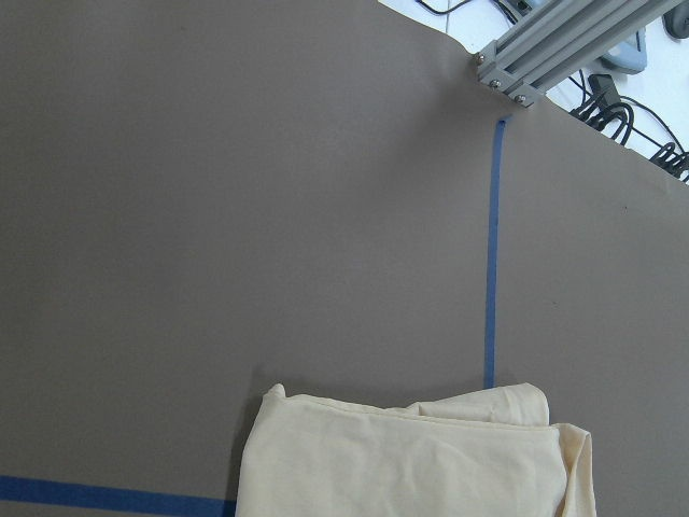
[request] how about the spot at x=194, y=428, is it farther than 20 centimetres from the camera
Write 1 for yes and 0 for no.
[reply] 1
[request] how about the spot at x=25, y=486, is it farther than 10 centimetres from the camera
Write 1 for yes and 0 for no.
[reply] 1
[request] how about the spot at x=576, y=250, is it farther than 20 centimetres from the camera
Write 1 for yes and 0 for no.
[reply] 1
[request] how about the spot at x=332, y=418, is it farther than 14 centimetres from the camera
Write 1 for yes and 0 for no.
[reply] 1
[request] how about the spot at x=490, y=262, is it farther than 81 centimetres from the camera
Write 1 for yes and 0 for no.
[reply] 0
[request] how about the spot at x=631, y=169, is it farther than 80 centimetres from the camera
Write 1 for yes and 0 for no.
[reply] 0
